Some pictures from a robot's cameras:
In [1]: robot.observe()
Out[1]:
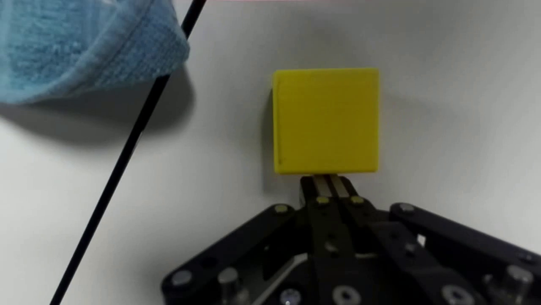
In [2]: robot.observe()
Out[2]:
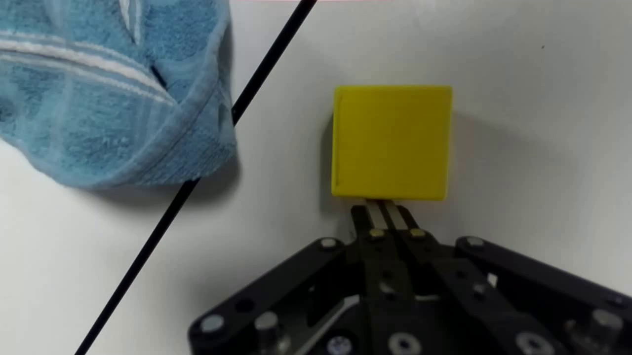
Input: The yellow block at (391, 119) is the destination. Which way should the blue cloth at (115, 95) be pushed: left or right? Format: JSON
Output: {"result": "right"}
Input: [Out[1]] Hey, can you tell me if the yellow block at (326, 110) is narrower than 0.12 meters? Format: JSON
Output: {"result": true}
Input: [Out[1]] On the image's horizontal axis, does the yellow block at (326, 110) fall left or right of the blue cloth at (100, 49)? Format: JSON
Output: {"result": "right"}
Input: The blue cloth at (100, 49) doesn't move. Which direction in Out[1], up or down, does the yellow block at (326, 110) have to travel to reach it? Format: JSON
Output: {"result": "up"}
